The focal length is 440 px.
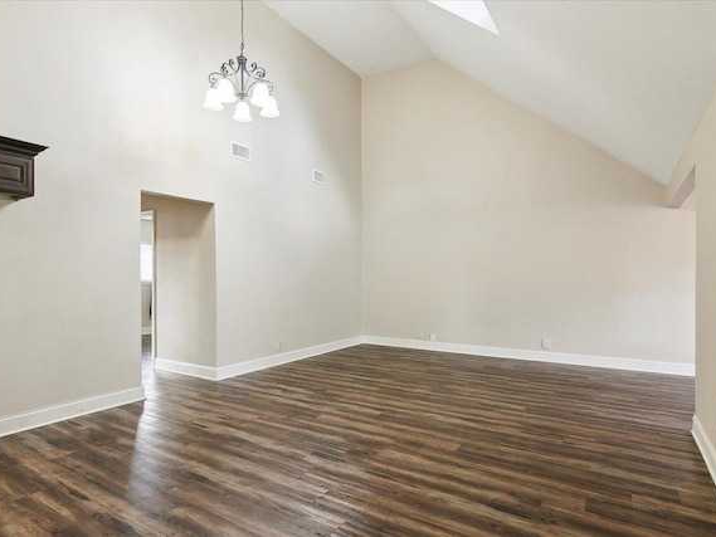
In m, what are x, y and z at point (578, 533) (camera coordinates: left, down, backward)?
(-1.05, 1.27, -2.11)

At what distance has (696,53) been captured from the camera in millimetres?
2310

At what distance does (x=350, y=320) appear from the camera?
746 centimetres

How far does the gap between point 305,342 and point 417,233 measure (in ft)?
8.38

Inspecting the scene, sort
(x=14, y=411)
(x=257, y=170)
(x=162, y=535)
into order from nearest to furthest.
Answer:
(x=162, y=535)
(x=14, y=411)
(x=257, y=170)

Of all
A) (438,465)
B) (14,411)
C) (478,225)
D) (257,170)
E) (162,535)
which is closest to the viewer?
(162,535)

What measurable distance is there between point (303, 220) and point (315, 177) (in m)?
0.73

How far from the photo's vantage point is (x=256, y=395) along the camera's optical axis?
447cm

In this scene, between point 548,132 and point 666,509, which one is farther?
point 548,132

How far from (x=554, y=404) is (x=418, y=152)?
14.7 ft

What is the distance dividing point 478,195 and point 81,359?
5.54 metres

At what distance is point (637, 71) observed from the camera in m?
2.91

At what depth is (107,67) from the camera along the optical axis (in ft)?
13.3

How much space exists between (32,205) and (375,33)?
4.96m

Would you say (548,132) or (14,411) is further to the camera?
(548,132)

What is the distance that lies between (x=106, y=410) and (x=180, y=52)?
3.75m

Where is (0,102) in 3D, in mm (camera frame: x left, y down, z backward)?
(2783, -1293, -3344)

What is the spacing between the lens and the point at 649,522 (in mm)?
2210

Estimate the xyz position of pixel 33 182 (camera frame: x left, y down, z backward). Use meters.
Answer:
(2.50, -0.66, -3.32)

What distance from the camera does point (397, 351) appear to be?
6951mm

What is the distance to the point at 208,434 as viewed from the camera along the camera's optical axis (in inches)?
134

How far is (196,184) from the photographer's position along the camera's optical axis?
4876 millimetres
